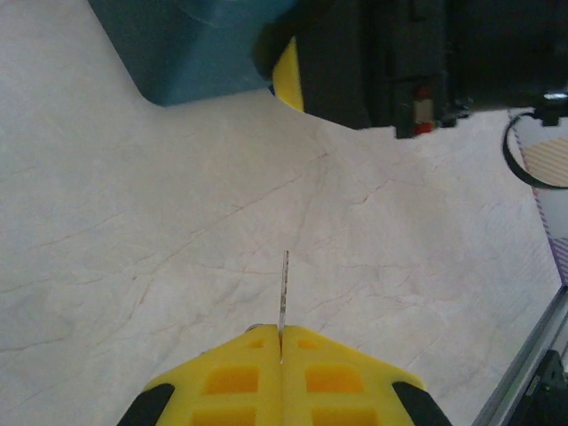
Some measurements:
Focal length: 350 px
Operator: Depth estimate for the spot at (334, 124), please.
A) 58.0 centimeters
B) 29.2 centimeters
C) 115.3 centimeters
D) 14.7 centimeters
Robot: B
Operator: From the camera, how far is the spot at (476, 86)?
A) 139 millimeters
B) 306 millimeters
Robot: A
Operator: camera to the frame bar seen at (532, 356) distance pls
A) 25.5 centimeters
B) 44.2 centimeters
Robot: B
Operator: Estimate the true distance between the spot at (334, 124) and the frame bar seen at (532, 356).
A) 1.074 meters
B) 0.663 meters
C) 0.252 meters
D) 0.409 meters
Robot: D
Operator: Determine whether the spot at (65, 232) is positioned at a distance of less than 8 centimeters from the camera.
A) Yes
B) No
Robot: B
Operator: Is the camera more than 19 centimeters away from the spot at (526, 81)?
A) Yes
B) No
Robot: B
